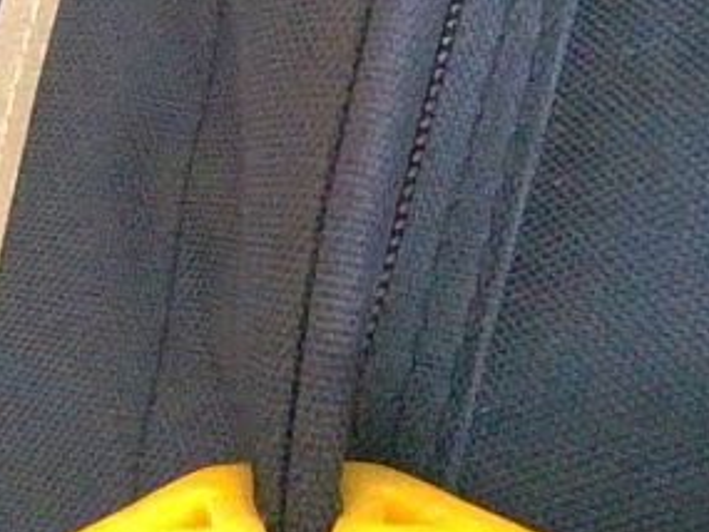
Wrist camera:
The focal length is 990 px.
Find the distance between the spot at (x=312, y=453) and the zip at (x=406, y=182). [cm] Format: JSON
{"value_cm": 2.4}

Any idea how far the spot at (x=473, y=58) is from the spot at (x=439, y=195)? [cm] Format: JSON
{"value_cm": 1.3}

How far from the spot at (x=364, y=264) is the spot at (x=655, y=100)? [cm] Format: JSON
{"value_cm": 3.5}

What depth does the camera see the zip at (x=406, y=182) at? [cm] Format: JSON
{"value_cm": 8.6}

